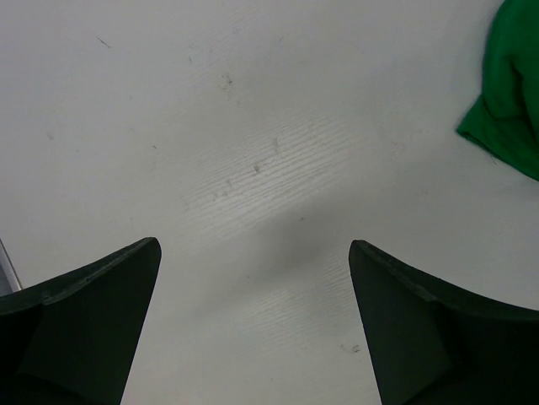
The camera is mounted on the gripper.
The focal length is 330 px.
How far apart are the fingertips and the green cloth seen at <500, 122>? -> 10.0 inches
